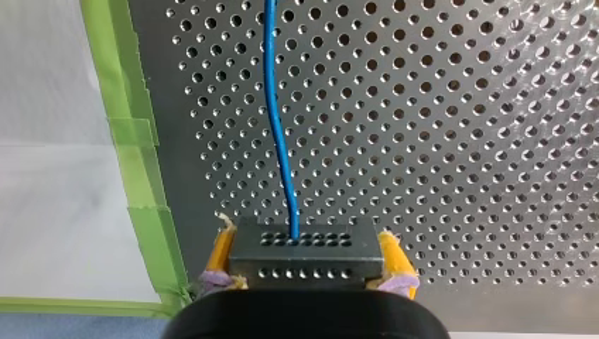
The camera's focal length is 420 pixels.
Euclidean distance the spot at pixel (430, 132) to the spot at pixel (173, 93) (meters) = 0.216
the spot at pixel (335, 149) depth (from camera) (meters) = 0.363
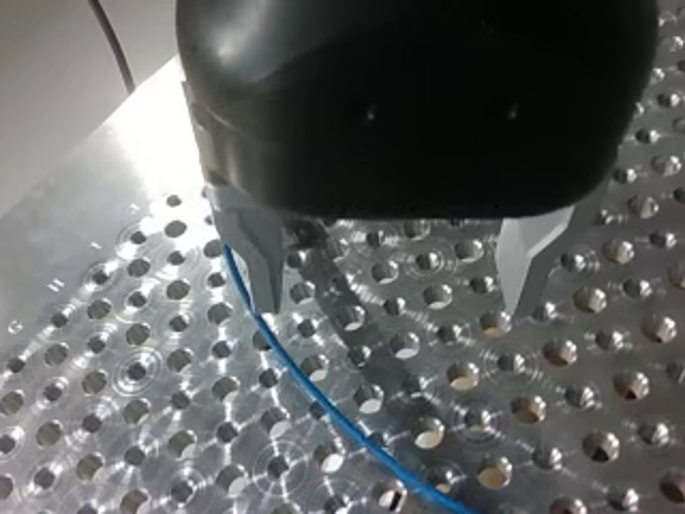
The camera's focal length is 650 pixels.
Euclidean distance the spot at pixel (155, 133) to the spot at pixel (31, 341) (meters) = 0.100
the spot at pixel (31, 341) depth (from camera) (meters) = 0.223
